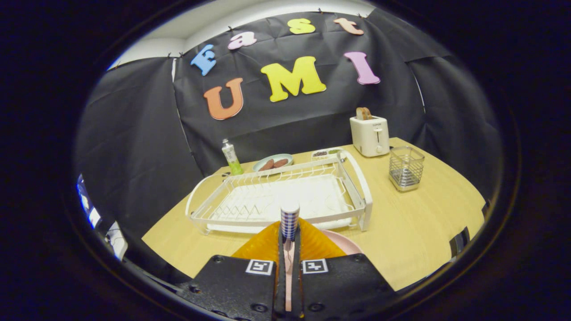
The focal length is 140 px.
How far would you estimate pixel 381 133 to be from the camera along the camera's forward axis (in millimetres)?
466

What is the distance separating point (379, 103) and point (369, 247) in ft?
2.915

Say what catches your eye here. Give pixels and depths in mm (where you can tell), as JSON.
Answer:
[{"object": "white dish rack", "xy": [358, 189]}, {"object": "pink plate", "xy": [345, 244]}, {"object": "wire basket", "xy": [406, 168]}, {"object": "green soap bottle", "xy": [232, 157], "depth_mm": 649}, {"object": "white toaster", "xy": [369, 135], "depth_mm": 490}, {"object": "spoon", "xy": [289, 220], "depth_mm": 100}]

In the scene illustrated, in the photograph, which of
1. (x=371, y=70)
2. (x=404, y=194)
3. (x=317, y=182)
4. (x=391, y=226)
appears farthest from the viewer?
(x=371, y=70)

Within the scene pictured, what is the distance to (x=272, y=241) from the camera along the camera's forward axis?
0.100 metres

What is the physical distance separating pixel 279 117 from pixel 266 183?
18.58 inches

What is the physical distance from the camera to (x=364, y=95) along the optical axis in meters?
0.681

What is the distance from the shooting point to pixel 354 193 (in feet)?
0.964

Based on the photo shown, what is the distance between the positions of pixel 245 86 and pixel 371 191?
89.4cm

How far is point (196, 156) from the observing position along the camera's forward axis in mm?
913

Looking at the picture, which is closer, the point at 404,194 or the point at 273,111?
the point at 404,194

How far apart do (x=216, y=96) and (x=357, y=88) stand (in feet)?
2.945

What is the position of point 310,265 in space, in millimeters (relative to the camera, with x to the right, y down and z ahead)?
(12, 67, 61)

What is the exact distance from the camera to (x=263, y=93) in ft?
2.438

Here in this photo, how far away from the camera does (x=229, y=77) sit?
703 millimetres

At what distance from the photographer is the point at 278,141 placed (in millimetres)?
850

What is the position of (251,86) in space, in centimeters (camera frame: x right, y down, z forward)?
(-23.2, -54.1, 72.7)

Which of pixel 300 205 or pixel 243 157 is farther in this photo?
pixel 243 157
